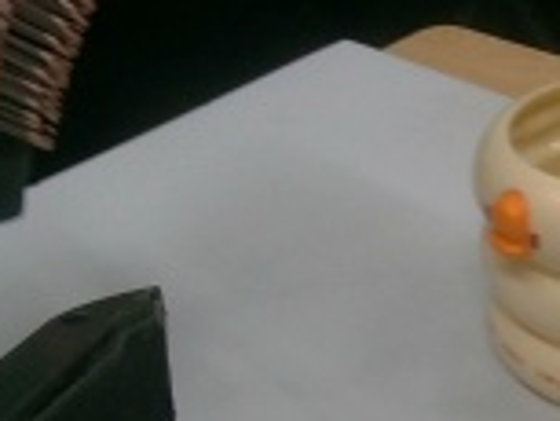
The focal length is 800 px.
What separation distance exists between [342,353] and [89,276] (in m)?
0.158

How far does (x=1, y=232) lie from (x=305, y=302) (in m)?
0.206

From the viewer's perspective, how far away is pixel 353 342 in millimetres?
344

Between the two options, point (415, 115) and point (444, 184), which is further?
point (415, 115)

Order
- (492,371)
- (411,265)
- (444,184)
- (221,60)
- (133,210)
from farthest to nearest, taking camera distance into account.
(221,60), (133,210), (444,184), (411,265), (492,371)

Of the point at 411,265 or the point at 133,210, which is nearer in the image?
the point at 411,265

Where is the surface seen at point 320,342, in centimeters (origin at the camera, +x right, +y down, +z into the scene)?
(1.8, 5.8, 34.9)

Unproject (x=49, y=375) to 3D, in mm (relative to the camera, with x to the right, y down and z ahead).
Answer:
(-20, 15, 75)

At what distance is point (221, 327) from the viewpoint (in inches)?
14.71

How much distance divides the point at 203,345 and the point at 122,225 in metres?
0.126

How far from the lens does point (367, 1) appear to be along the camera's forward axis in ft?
4.824

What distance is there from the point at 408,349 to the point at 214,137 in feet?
0.812

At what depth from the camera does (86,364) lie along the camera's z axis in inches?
3.11

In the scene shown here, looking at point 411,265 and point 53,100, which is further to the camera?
point 411,265

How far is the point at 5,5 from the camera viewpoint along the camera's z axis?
0.216m

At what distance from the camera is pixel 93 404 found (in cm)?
7.7

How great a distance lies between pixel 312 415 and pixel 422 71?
30.7 centimetres

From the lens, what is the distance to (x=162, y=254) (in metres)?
0.434

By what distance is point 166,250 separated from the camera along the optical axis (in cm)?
43.8

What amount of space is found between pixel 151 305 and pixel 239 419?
24.4cm

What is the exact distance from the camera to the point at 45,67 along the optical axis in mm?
231

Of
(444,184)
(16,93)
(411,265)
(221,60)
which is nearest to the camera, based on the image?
(16,93)

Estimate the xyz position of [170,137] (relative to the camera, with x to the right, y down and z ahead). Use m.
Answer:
(-0.068, -0.047, 0.548)
